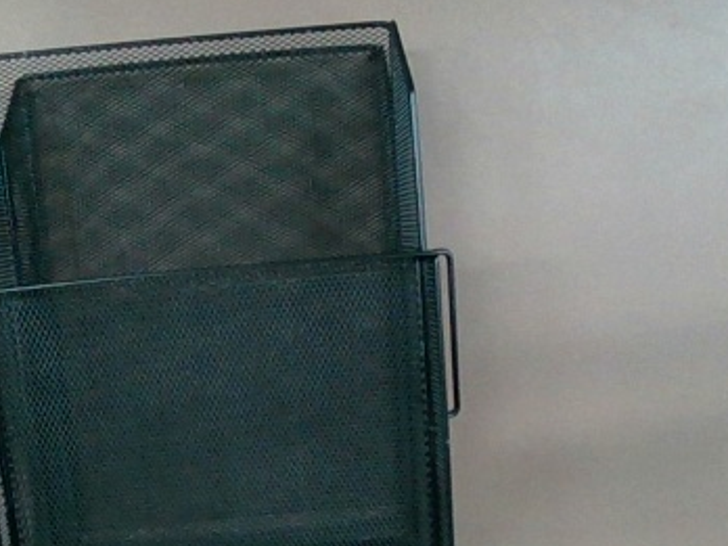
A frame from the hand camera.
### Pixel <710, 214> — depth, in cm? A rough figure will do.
Around 60 cm.

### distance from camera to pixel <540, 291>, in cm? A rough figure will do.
I'd estimate 58 cm.

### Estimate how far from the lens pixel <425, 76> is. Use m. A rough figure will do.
0.57 m from the camera.

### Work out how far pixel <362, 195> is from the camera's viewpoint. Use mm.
It's 564 mm away.

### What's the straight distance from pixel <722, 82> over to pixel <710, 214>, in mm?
I'd say 87 mm.

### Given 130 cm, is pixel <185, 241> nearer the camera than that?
yep

